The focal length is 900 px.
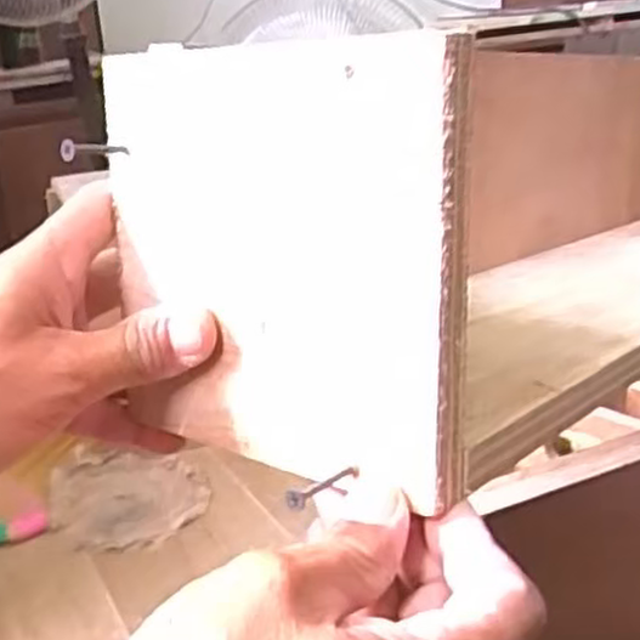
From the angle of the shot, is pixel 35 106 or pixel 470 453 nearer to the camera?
pixel 470 453

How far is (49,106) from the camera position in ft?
5.294

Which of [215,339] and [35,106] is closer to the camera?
[215,339]

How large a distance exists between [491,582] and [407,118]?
0.457 ft

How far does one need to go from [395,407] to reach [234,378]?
0.226 feet

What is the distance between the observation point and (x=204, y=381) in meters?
0.345

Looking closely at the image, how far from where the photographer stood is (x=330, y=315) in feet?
1.015

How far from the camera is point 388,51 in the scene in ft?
0.875

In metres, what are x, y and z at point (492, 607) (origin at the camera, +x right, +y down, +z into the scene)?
(0.049, 0.082, 0.262)

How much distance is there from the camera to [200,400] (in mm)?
347

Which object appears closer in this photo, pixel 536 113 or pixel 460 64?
pixel 460 64

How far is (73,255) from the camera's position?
0.340 m

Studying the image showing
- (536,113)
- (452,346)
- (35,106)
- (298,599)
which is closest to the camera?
(298,599)

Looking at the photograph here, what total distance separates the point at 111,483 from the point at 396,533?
77.7cm

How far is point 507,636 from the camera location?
10.14 inches

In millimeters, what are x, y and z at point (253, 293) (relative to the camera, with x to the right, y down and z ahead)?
(-25, -10, 325)

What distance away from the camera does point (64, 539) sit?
93.1 centimetres

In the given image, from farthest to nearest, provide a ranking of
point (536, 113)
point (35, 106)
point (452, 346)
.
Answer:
point (35, 106) > point (536, 113) > point (452, 346)

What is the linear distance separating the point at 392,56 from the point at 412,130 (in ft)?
0.073

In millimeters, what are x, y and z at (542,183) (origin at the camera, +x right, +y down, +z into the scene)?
(145, -89, 609)

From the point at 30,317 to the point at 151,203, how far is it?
6.8cm

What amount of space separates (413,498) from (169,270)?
12.9cm

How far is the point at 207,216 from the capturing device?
33.6cm
